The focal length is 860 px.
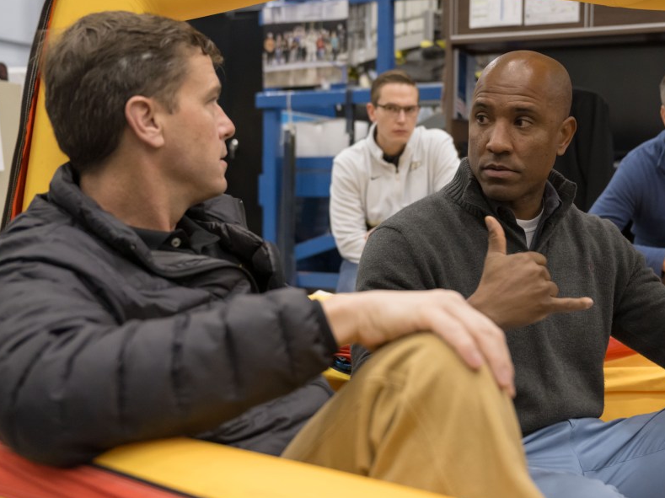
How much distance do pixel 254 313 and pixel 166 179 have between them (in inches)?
15.7

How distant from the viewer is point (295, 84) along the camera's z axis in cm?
554

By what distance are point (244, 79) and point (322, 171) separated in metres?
0.95

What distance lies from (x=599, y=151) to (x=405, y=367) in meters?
2.91

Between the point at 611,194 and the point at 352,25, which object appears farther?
the point at 352,25

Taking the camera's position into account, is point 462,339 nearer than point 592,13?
Yes

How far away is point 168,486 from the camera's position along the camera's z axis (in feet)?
2.97

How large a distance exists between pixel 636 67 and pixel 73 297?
3.92 meters

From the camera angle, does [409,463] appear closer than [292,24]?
Yes

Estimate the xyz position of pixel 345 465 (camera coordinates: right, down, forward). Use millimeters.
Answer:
(15, 253, 1003)

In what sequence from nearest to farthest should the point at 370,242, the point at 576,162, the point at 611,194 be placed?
the point at 370,242, the point at 611,194, the point at 576,162

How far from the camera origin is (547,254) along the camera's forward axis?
1588 millimetres

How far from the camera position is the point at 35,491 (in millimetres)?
982

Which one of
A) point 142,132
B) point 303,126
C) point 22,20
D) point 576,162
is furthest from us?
point 22,20

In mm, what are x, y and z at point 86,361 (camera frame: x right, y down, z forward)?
(-256, 117, 900)

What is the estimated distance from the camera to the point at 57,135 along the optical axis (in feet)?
4.09

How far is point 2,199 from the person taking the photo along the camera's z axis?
14.2 feet

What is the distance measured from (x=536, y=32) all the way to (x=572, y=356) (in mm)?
3050

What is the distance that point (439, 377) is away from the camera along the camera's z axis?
910 millimetres

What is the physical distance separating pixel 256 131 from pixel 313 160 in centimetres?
61

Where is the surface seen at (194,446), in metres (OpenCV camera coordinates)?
(-0.16, 0.22, 0.98)

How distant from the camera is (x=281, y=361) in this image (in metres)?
0.93

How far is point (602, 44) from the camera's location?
430 centimetres
